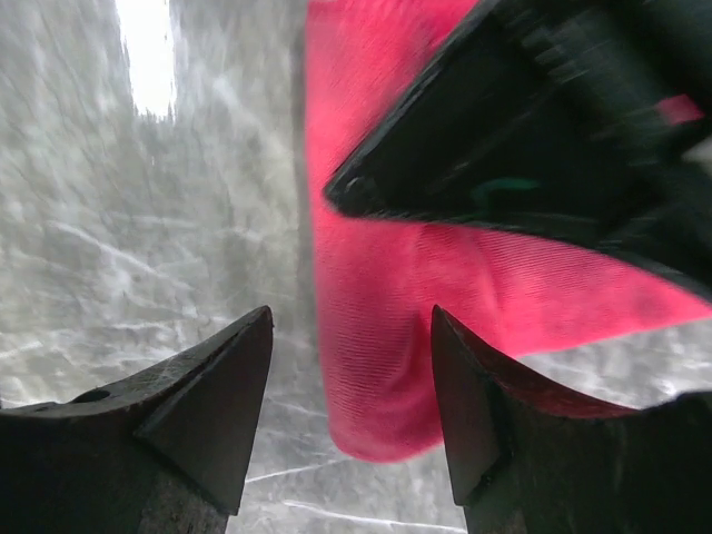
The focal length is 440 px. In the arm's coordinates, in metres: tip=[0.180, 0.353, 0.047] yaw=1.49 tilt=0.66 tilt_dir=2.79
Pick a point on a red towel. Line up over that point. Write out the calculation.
Red towel: pixel (389, 378)
Where the gripper would land: (348, 317)
Offset right in the image ≈ 0.013 m
Offset up in the image ≈ -0.020 m
Image right, in the arm's axes = (cos(yaw), sin(yaw)) = (cos(1.49), sin(1.49)) = (0.081, 0.997)
Image up, in the arm's axes = (-sin(yaw), cos(yaw)) = (-0.997, 0.081)
Move = offset right × image right + offset up × image up = 0.013 × (0.081, 0.997) + (-0.020) × (-0.997, 0.081) = (0.021, 0.011) m
Target = tip + move = (0.180, 0.353) + (0.021, 0.011) = (0.201, 0.364) m
Distance to move = √(0.021² + 0.011²) = 0.024 m
Lined up before moving (within 0.02 m)? 0.024 ≥ 0.02, so no
